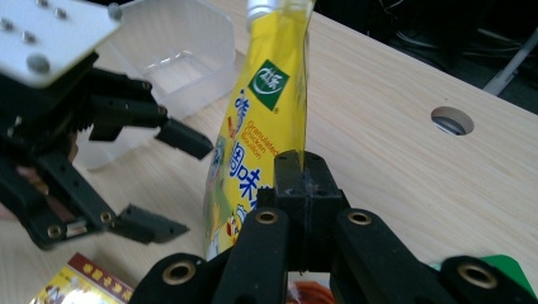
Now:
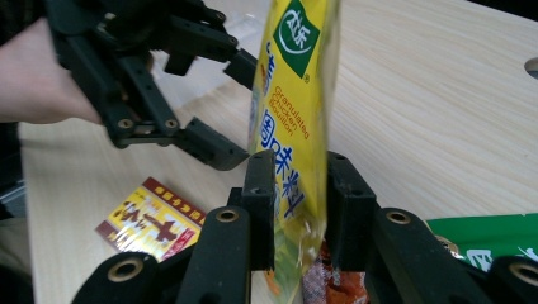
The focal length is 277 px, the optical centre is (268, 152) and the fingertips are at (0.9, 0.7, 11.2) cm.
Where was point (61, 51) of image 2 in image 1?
out of view
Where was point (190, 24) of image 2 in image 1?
[114, 101]
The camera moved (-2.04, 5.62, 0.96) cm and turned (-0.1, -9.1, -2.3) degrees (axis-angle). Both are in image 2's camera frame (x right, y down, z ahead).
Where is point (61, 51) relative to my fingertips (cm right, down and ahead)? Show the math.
In image 1: out of view, so can't triangulate
Depth ≈ 14.0 cm
Right of the camera ≈ -10.6 cm
Down from the camera ≈ -5.2 cm
Offset = (right, down, depth) − fingertips = (-10.6, -5.2, 14.0) − (0.9, 0.7, 11.2) = (-11.5, -5.9, 2.8) cm
Would closing now pinch that exact spot? no
